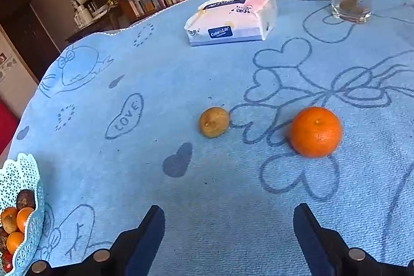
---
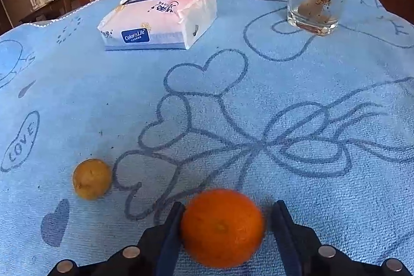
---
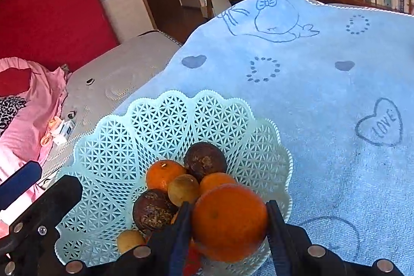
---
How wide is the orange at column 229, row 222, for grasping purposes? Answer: about 3.5 centimetres
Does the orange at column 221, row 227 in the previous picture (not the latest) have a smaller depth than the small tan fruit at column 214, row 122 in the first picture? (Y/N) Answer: Y
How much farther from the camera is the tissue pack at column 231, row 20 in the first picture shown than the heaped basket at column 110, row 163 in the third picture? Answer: 5.7 centimetres
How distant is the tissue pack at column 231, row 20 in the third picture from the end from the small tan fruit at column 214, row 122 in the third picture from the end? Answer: about 17.5 centimetres
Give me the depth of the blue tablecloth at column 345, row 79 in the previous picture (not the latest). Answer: about 18.0 centimetres
